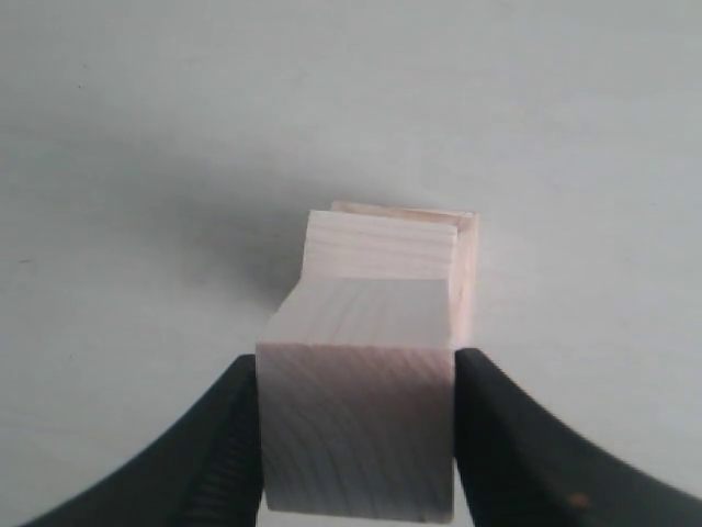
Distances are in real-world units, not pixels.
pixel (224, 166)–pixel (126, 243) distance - 94 mm
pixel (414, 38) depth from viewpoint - 373 mm
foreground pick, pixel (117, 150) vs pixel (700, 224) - pixel (700, 224)
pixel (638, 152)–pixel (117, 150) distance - 363 mm
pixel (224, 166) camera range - 395 mm
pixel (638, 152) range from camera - 341 mm
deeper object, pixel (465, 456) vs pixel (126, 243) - pixel (126, 243)
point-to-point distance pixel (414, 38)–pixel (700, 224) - 216 mm
